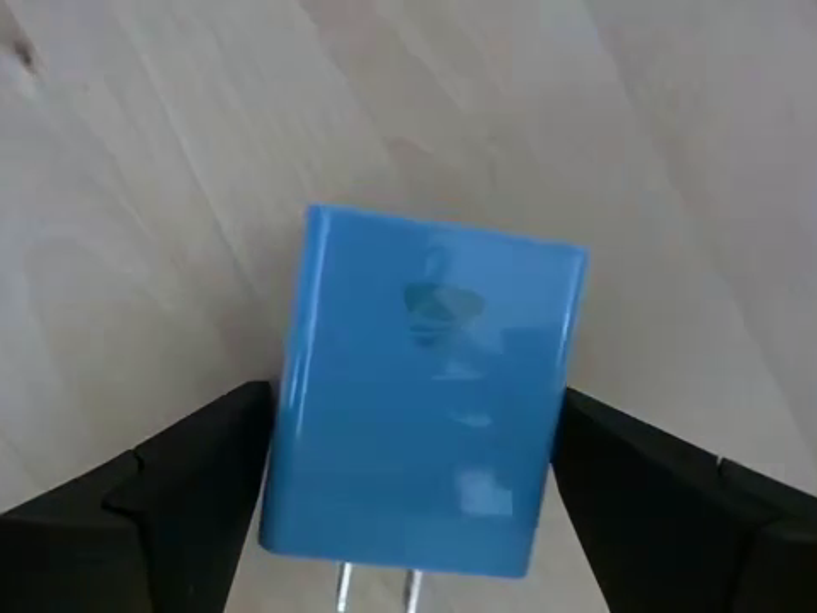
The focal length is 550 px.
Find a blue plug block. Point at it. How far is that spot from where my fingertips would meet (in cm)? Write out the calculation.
Where the fingertips would meet: pixel (405, 408), depth ~ 11.0 cm
Blue plug block: pixel (428, 392), depth ~ 8.5 cm
Ahead = object depth - fingertip depth = 8.5 - 11.0 = -2.5 cm
Right of the fingertips ~ 0.1 cm
Down from the fingertips ~ -0.7 cm
Distance = sqrt(ahead**2 + right**2 + down**2) = sqrt((-2.5)**2 + 0.1**2 + (-0.7)**2) = 2.6 cm
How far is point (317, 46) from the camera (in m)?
0.103
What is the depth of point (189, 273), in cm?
10.5
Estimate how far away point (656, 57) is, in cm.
10.8
